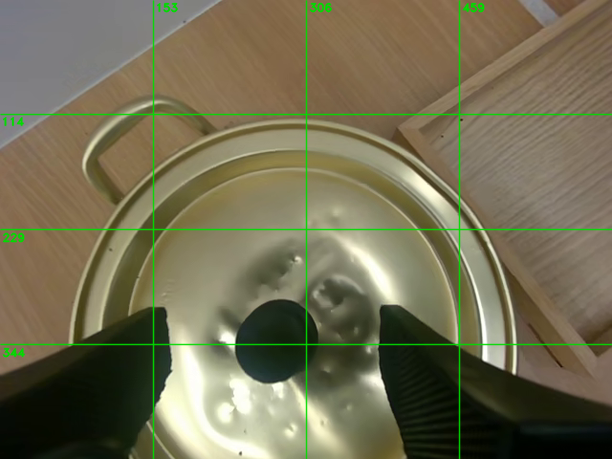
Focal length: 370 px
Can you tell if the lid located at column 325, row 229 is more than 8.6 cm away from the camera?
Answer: Yes.
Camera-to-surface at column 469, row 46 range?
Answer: Approximately 23.4 cm.
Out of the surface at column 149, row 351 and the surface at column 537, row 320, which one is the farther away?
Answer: The surface at column 537, row 320.
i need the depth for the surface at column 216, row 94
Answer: Approximately 23.8 cm.
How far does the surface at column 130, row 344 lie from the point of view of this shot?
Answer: Approximately 9.2 cm.
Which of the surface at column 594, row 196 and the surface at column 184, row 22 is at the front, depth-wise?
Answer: The surface at column 594, row 196.
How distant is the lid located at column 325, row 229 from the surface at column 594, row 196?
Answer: Approximately 16.5 cm.
